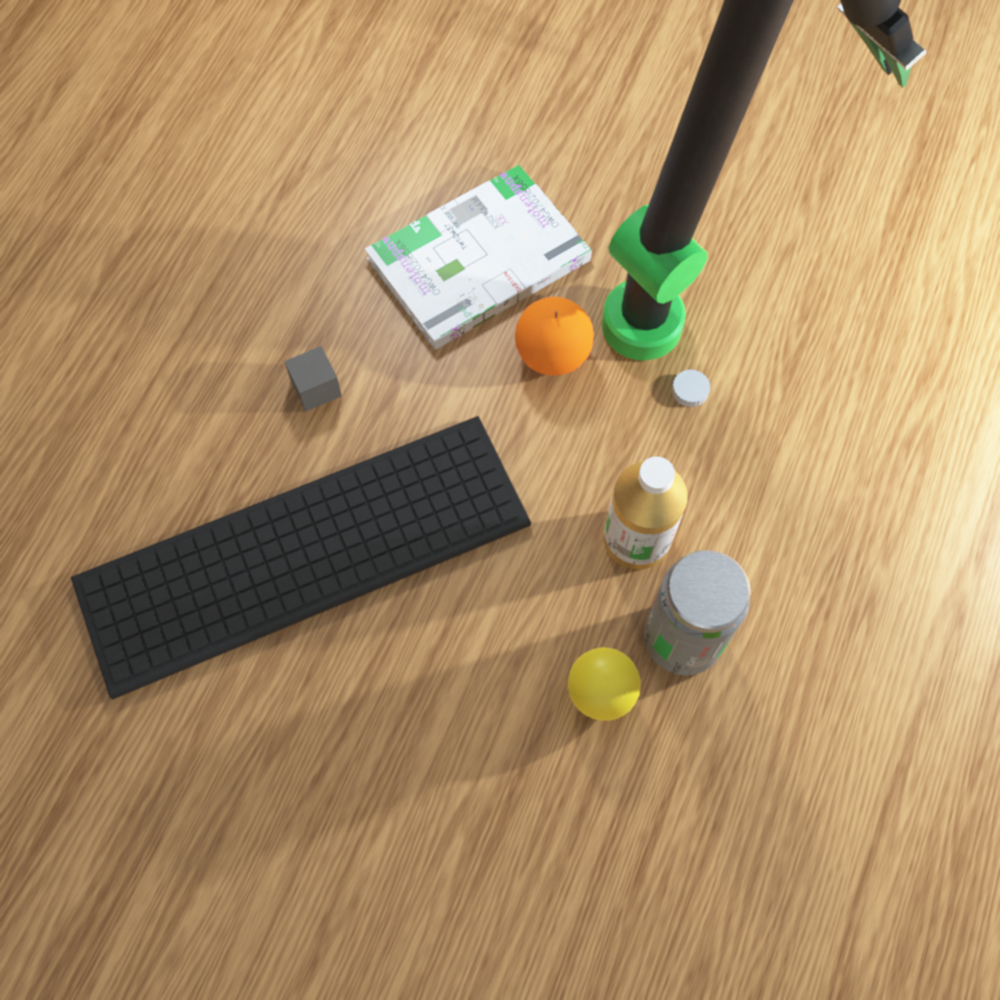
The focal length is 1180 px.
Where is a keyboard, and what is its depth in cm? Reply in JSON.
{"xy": [296, 555], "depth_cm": 115.7}
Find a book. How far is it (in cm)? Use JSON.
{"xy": [477, 256], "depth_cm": 129.3}
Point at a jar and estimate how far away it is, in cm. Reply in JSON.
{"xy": [696, 612], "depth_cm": 99.9}
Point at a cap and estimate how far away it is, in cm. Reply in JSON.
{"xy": [690, 388], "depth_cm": 123.9}
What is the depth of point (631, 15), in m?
1.46
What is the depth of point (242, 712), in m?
1.11
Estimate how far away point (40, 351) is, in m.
1.26
